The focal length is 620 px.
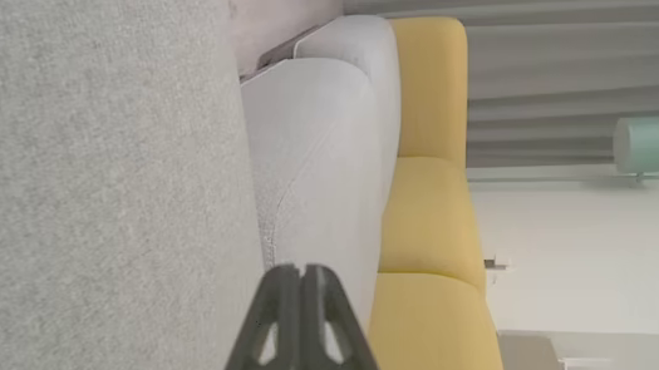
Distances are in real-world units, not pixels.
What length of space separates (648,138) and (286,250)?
3.012 metres

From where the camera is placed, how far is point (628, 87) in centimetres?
362.8

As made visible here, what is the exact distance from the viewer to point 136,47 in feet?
0.782

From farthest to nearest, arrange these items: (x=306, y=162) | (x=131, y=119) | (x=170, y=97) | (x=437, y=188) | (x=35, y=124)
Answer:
1. (x=437, y=188)
2. (x=306, y=162)
3. (x=170, y=97)
4. (x=131, y=119)
5. (x=35, y=124)

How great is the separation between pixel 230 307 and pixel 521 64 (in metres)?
3.608

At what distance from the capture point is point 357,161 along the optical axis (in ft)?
3.692

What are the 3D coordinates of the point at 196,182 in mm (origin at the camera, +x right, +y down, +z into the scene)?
(-64, -1, 291)

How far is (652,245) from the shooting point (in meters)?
2.616

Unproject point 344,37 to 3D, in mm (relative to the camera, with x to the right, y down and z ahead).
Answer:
(43, -450, 1916)

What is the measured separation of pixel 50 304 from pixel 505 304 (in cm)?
219.2

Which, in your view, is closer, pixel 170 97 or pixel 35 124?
pixel 35 124

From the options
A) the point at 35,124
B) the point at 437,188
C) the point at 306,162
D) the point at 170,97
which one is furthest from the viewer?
the point at 437,188

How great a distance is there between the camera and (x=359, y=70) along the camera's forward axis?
5.089 feet

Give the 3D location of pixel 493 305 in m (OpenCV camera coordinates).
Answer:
(0.586, 0.432, 2.197)

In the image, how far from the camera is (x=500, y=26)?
360.9cm

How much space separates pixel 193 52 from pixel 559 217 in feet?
9.620

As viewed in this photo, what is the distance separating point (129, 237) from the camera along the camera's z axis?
223 millimetres

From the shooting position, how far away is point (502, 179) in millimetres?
3574

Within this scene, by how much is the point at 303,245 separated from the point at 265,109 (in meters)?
0.336

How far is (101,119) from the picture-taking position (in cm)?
20.9

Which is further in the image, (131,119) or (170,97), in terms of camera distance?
(170,97)

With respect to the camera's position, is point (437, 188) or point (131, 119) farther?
point (437, 188)

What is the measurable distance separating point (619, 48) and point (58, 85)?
12.653ft
